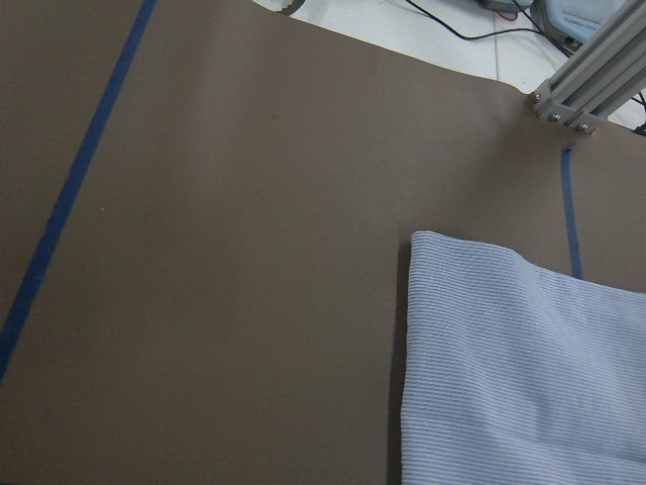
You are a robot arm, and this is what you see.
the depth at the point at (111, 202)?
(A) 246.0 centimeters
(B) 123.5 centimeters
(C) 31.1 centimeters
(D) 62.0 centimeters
(C)

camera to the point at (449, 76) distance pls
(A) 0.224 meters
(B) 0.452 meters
(B)

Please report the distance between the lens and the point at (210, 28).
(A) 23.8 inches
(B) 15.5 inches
(B)

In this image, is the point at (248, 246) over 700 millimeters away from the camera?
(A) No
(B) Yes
(A)

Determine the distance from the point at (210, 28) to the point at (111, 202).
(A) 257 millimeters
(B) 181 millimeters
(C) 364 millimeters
(B)

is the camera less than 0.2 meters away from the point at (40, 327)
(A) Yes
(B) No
(B)

